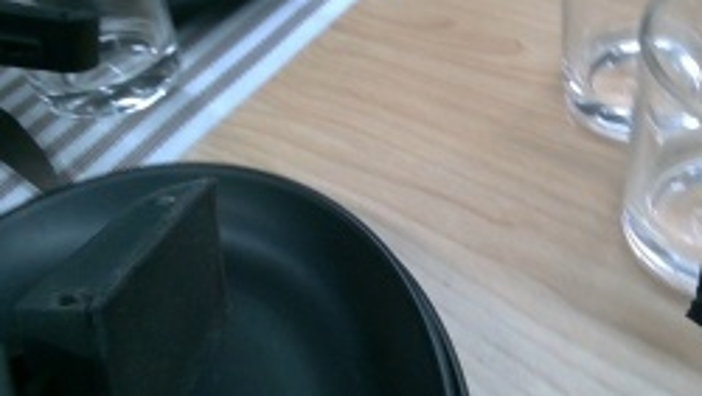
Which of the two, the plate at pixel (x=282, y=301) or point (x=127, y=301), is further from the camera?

plate at pixel (x=282, y=301)

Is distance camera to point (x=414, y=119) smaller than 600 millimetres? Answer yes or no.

yes

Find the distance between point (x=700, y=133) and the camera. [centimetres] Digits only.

15

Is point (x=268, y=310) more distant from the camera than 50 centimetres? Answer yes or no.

no

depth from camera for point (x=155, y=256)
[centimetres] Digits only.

8

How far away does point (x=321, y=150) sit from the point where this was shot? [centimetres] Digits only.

27

